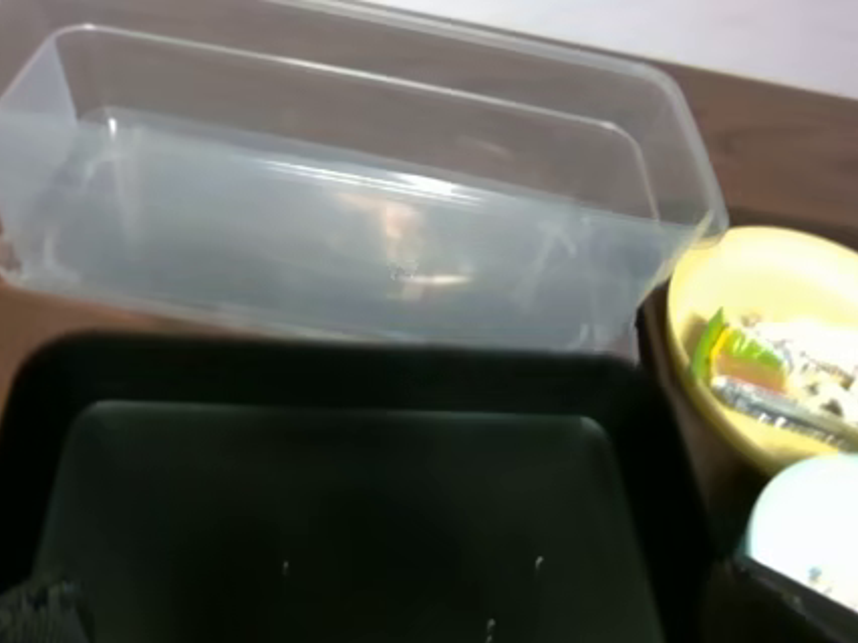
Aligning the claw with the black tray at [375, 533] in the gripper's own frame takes 0.006 meters left and 0.111 meters down.
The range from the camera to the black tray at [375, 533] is 0.273 meters.
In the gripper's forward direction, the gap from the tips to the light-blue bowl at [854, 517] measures 0.151 meters.
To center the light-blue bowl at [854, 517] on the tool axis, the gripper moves 0.200 meters right and 0.109 meters down.
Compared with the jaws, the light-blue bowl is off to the right.
